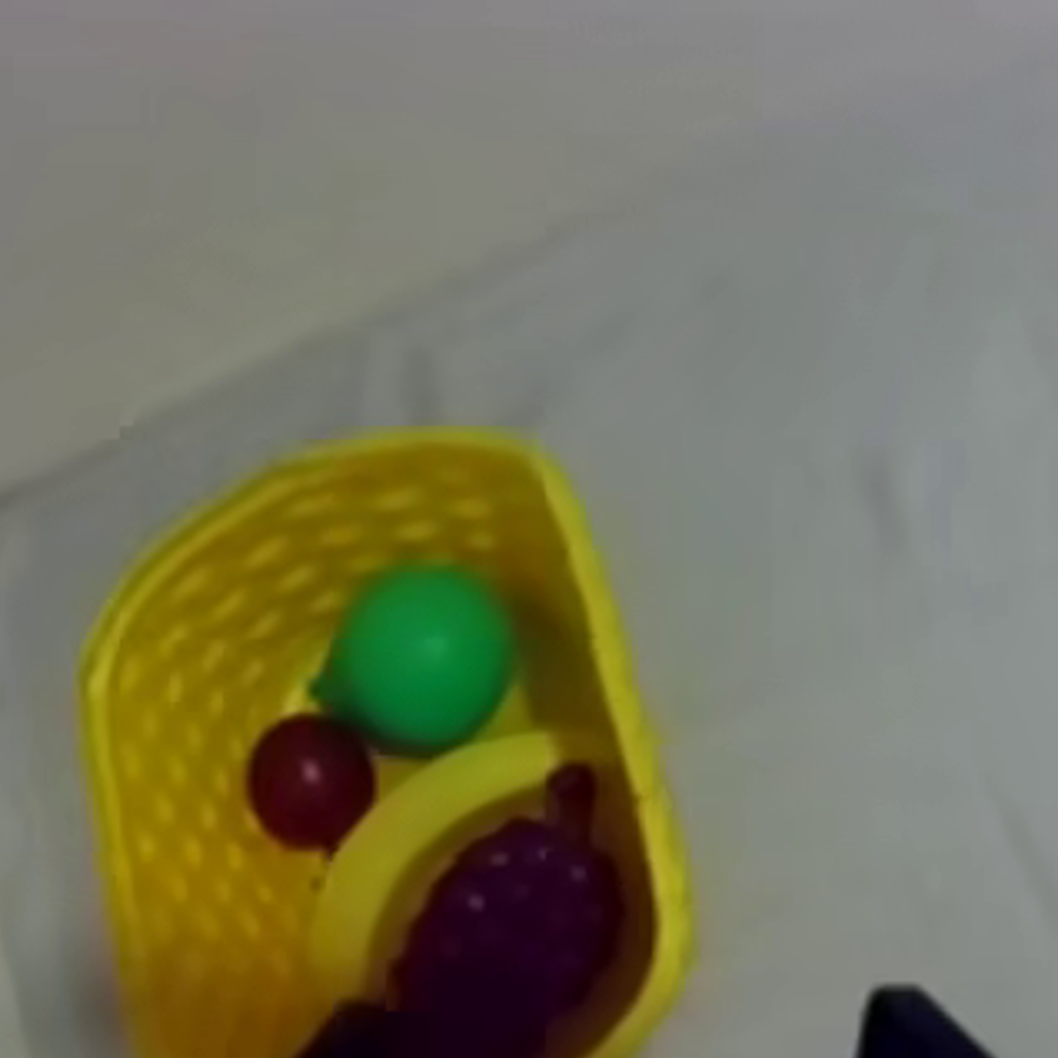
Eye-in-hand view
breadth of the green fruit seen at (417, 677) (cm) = 6.3
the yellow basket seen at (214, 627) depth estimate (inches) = 17.9
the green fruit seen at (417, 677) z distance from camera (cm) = 45.2
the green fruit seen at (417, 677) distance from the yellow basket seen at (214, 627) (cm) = 7.8
